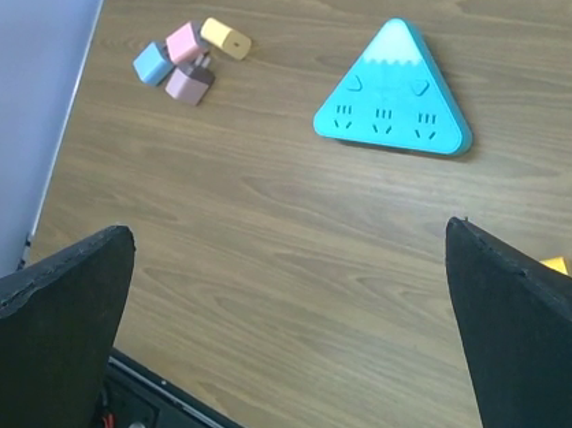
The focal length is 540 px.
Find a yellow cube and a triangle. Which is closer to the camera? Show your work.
Yellow cube: at (216, 33), depth ≈ 61.5 cm
Triangle: at (393, 101), depth ≈ 49.1 cm
Compare the depths: 49.1 < 61.5
Closer: triangle
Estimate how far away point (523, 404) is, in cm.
9.7
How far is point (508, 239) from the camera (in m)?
0.46
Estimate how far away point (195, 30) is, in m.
0.66
